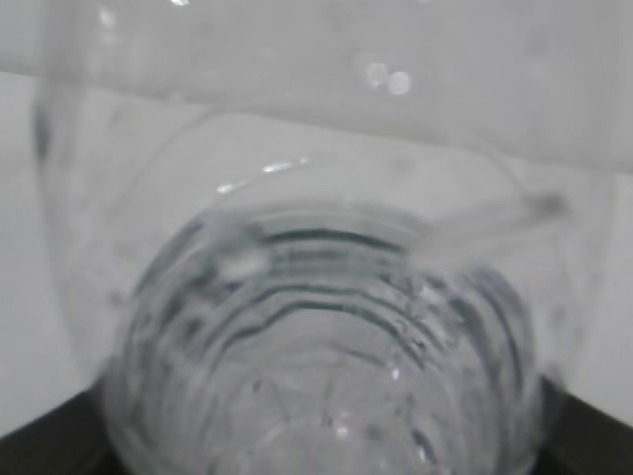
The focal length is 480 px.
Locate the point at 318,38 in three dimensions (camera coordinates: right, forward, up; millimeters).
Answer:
(0, 405, 151)

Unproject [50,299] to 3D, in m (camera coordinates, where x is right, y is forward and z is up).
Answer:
(-0.138, 0.252, -0.041)

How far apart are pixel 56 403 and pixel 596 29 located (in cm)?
40.4

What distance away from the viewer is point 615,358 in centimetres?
22.6

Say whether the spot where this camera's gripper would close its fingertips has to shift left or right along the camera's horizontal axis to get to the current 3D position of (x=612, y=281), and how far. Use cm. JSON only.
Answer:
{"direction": "right", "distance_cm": 16.3}

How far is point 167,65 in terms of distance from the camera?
0.41 m

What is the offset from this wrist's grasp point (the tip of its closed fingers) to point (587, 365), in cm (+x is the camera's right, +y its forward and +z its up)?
(12.3, 10.1, -4.1)

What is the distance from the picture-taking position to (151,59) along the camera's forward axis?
0.42 metres

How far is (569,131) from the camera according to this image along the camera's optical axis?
386 millimetres

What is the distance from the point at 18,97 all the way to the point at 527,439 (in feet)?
1.79

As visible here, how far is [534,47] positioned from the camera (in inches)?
14.73

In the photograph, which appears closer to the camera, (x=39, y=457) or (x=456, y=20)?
(x=39, y=457)

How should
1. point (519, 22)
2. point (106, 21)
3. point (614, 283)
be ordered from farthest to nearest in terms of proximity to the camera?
point (106, 21)
point (519, 22)
point (614, 283)

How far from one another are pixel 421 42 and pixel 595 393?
0.28 metres

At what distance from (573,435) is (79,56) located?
475 mm

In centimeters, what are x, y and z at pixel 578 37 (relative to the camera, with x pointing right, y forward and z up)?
(19.2, 36.2, 13.5)

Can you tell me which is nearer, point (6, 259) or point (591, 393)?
point (591, 393)

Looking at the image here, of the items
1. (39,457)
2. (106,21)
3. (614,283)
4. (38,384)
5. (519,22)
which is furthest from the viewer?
(106,21)

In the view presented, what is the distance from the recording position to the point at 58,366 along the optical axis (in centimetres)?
21.7

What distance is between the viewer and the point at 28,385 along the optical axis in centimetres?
20.9

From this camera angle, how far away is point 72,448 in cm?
6.4

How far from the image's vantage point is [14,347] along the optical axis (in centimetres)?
22.6

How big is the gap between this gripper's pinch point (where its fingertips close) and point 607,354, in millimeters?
177

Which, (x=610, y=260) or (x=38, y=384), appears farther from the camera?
(x=610, y=260)

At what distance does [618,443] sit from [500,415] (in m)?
0.02

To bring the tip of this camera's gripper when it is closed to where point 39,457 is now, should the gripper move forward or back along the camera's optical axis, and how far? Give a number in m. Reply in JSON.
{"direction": "back", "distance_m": 0.060}

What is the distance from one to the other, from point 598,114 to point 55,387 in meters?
0.40
